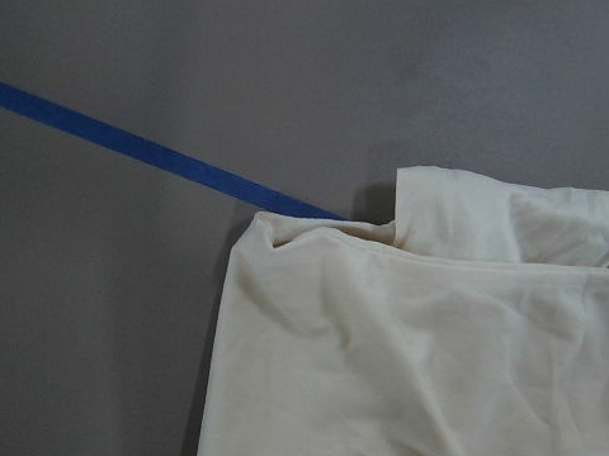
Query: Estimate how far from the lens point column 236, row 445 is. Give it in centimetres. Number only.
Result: 26.3
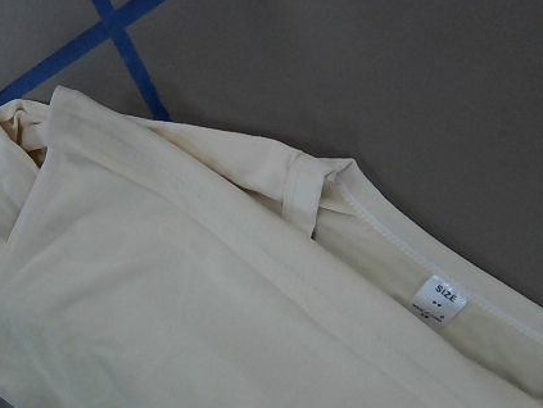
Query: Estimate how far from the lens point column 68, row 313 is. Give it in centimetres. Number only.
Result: 36.4
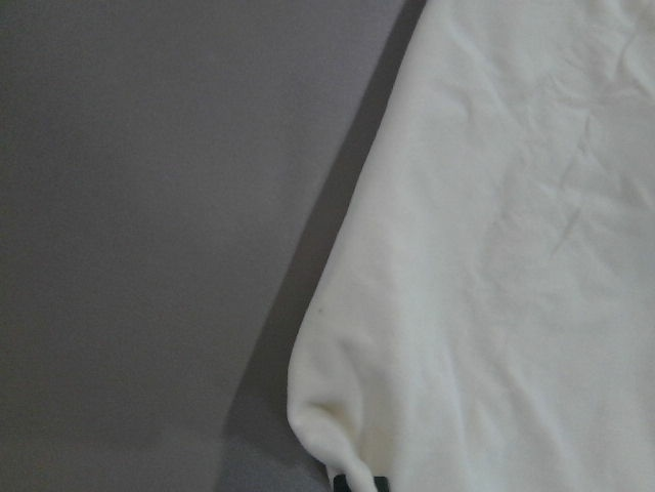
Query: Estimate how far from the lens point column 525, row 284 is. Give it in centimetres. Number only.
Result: 19.1
